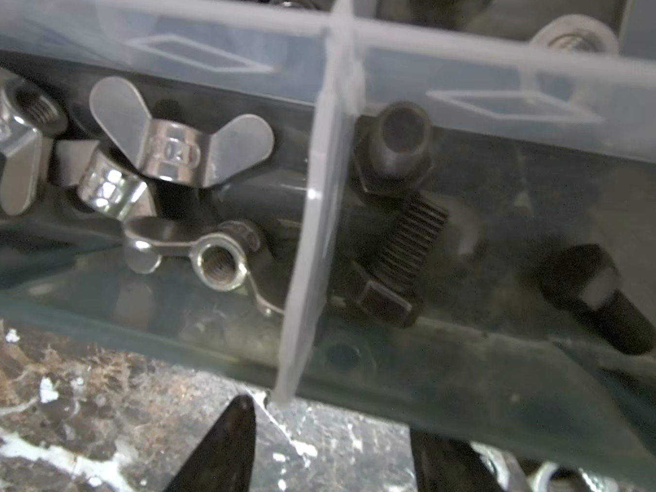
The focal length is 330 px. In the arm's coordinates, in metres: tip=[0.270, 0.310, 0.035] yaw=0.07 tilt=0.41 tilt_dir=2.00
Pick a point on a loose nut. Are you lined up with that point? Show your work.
Loose nut: pixel (569, 491)
Where the gripper would land: (340, 370)
Error right in the image ≈ 0.075 m
Error up in the image ≈ -0.031 m
Image right, in the arm's axes = (cos(yaw), sin(yaw)) = (cos(0.07), sin(0.07)) = (0.998, 0.070)
Image up, in the arm's axes = (-sin(yaw), cos(yaw)) = (-0.070, 0.998)
Move = error right × image right + error up × image up = 0.075 × (0.998, 0.070) + (-0.031) × (-0.070, 0.998) = (0.077, -0.026) m
Target = tip + move = (0.270, 0.310) + (0.077, -0.026) = (0.347, 0.284) m
Distance to move = √(0.077² + (-0.026)²) = 0.081 m
Lined up (within 0.02 m)? 0.081 ≥ 0.02, so no
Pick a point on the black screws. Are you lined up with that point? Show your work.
Black screws: pixel (402, 248)
Where the gripper would land: (340, 370)
Error right in the image ≈ 0.020 m
Error up in the image ≈ 0.044 m
Image right, in the arm's axes = (cos(yaw), sin(yaw)) = (cos(0.07), sin(0.07)) = (0.998, 0.070)
Image up, in the arm's axes = (-sin(yaw), cos(yaw)) = (-0.070, 0.998)
Move = error right × image right + error up × image up = 0.020 × (0.998, 0.070) + 0.044 × (-0.070, 0.998) = (0.017, 0.045) m
Target = tip + move = (0.270, 0.310) + (0.017, 0.045) = (0.287, 0.355) m
Distance to move = √(0.017² + 0.045²) = 0.048 m
Lined up (within 0.02 m)? 0.048 ≥ 0.02, so no
